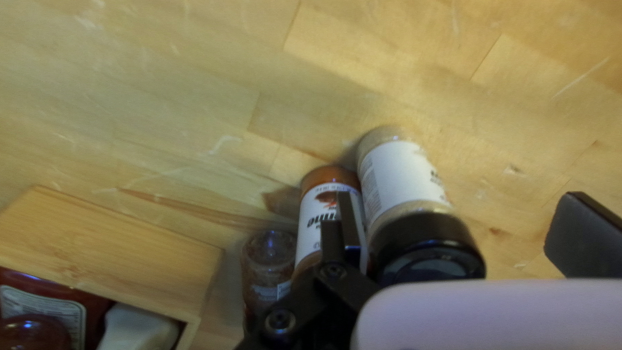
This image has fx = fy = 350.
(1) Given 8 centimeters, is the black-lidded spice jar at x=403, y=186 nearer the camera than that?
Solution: no
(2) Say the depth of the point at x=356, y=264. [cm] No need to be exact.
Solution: Roughly 11 centimeters.
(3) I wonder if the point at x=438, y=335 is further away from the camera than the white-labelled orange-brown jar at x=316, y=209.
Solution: no
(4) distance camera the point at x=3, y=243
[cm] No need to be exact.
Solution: Maybe 21 centimeters.
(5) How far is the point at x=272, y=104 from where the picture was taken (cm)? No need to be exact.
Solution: Looks like 22 centimeters.
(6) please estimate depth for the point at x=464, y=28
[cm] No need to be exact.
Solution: 19 centimeters, roughly.
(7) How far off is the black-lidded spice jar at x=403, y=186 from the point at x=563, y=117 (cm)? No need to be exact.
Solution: ~13 centimeters
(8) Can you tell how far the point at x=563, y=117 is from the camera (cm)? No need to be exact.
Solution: It's about 22 centimeters away.
